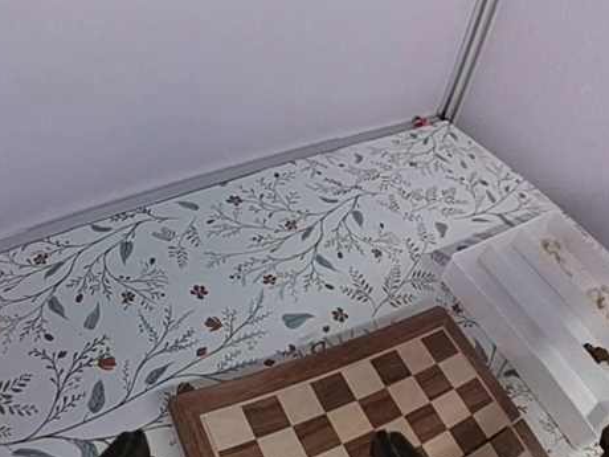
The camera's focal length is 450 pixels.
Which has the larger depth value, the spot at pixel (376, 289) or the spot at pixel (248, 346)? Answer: the spot at pixel (376, 289)
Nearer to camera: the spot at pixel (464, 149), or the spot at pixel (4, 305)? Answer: the spot at pixel (4, 305)
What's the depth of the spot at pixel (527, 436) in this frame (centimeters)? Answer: ~35.5 centimetres
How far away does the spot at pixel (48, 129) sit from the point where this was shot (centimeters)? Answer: ~40.0 centimetres
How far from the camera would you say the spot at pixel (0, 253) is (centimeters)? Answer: ~40.5 centimetres
